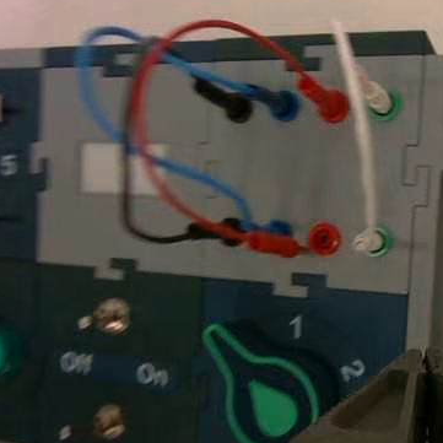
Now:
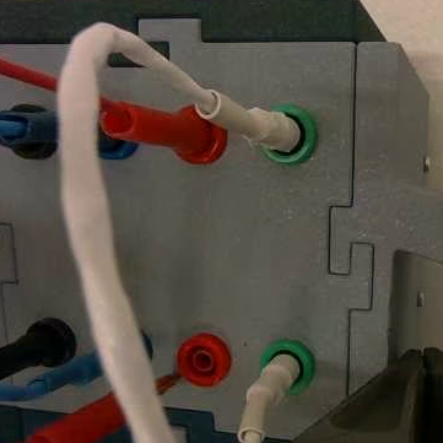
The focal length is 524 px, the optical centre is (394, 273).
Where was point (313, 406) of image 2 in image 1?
[389, 268]
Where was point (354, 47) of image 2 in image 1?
[422, 57]
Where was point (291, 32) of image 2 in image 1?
[388, 50]
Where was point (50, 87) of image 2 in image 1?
[253, 82]
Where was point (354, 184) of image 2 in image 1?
[419, 132]
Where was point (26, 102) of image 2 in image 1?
[236, 92]
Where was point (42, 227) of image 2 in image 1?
[235, 163]
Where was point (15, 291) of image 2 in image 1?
[213, 202]
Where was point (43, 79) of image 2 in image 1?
[250, 77]
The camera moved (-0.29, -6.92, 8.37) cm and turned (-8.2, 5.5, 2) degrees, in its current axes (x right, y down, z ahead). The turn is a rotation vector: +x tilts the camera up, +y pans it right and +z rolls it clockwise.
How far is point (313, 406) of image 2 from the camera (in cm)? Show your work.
In image 1: (389, 268)
Lens distortion: small
With the camera's turn undone = (389, 268) rotated by (8.2, -5.5, -2) degrees = (337, 193)
Shift in y = 193 - 406 = -213 px
Pixels from centre = 193 - 273 = -80 px
Depth = (focal length * move down - pixels from centre * move ahead) / shift = (524 * (-6.92) - (-80) * 8.37) / (-213) = (-3626.08 - (-669.6)) / (-213) = -2956.48 / (-213) = 13.9 cm
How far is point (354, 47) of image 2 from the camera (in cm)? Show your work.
In image 1: (422, 57)
Lens distortion: small
With the camera's turn undone = (422, 57) rotated by (8.2, -5.5, -2) degrees = (362, -37)
Shift in y = -37 - 47 = -84 px
Pixels from centre = -37 - 273 = -310 px
Depth = (focal length * move down - pixels from centre * move ahead) / shift = (524 * (-6.92) - (-310) * 8.37) / (-84) = (-3626.08 - (-2594.7)) / (-84) = -1031.38 / (-84) = 12.3 cm
